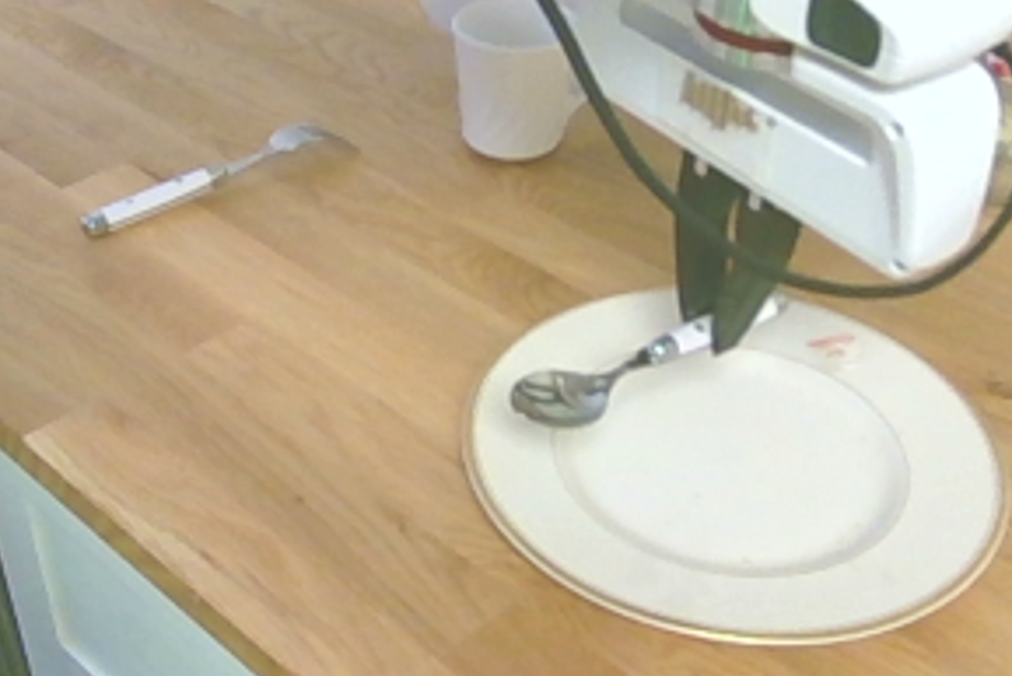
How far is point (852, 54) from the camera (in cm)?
46.6
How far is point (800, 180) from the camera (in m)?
0.53
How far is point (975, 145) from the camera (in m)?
0.48
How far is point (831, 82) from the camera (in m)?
0.49
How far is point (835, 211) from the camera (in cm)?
52.0
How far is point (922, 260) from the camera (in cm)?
49.7
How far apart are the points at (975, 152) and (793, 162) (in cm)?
7.1
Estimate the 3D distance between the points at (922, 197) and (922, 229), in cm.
1.3
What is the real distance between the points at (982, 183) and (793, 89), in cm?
7.7
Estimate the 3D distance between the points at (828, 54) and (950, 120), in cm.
4.8
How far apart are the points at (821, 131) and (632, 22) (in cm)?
10.6
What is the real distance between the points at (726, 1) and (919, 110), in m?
0.08
